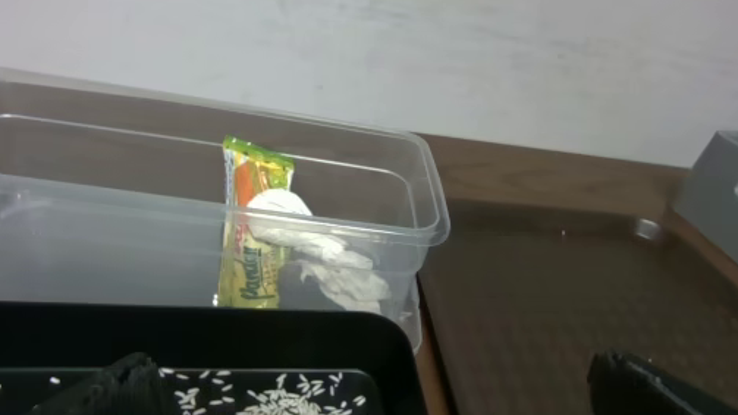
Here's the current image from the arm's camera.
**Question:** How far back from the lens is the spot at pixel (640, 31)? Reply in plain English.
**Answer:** Approximately 22.7 in.

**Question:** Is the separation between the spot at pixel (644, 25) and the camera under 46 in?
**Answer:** yes

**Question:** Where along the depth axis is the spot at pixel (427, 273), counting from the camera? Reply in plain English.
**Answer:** Somewhere near 15.0 in.

